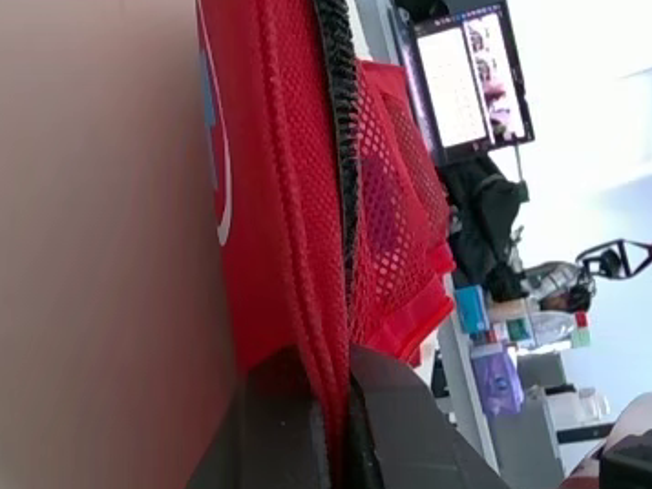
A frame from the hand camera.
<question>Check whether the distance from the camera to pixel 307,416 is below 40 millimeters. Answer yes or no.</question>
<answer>No.</answer>
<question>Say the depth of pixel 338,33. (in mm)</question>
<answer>83 millimeters.</answer>
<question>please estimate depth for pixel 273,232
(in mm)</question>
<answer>77 millimeters.</answer>
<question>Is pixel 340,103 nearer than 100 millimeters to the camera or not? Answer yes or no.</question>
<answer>Yes.</answer>
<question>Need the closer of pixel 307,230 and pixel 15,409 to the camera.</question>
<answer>Pixel 307,230.</answer>
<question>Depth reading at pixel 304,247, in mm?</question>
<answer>74 millimeters.</answer>
